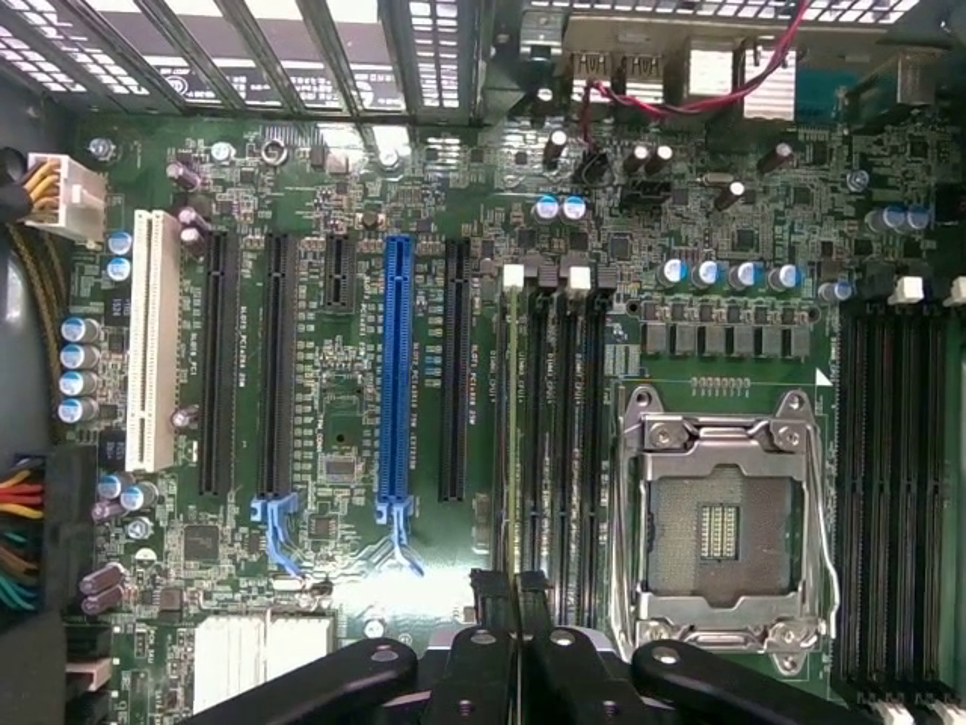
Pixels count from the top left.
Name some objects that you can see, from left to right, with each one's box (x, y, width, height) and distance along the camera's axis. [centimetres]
- multicolored wire bundle: [20, 160, 40, 53]; 18.2 cm
- white expansion slot: [24, 153, 83, 96]; 19.5 cm
- green motherboard: [71, 115, 890, 610]; 20.5 cm
- white expansion slot: [125, 210, 55, 263]; 19.8 cm
- black memory slot: [198, 231, 42, 264]; 20.7 cm
- black memory slot: [257, 234, 40, 264]; 21.1 cm
- black expansion slot: [323, 234, 35, 80]; 21.0 cm
- blue expansion slot: [376, 236, 47, 339]; 20.5 cm
- black memory slot: [439, 239, 33, 262]; 21.2 cm
- black memory slot: [491, 301, 18, 270]; 21.4 cm
- black memory slot: [521, 288, 31, 283]; 20.8 cm
- black memory slot: [549, 293, 32, 332]; 21.4 cm
- black expansion slot: [575, 267, 42, 361]; 21.4 cm
- black expansion slot: [835, 302, 125, 403]; 21.8 cm
- black memory slot: [836, 313, 33, 376]; 21.6 cm
- black memory slot: [863, 311, 34, 369]; 21.6 cm
- black memory slot: [886, 314, 36, 367]; 21.6 cm
- black memory slot: [913, 317, 35, 366]; 21.7 cm

